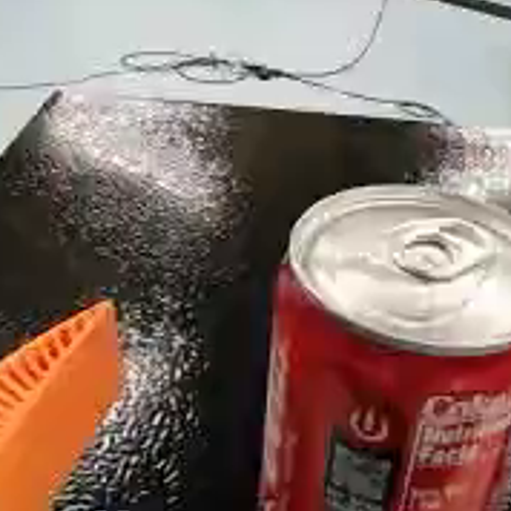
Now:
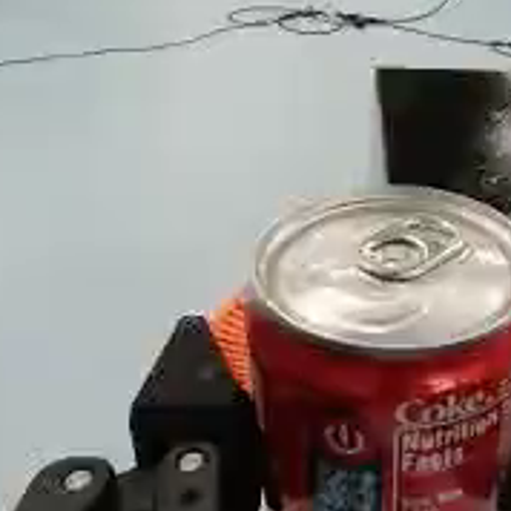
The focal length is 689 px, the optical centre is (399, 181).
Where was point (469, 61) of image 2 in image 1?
[383, 114]
